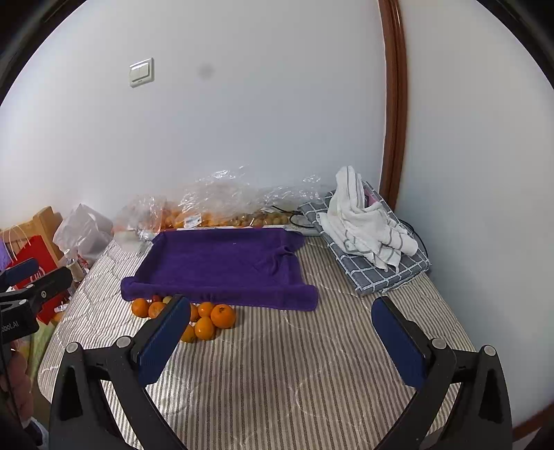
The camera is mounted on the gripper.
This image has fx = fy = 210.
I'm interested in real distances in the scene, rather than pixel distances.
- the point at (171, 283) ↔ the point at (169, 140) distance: 0.432m
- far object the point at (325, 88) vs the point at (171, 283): The point at (325, 88)
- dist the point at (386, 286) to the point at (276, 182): 0.379m
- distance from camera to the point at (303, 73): 0.484m
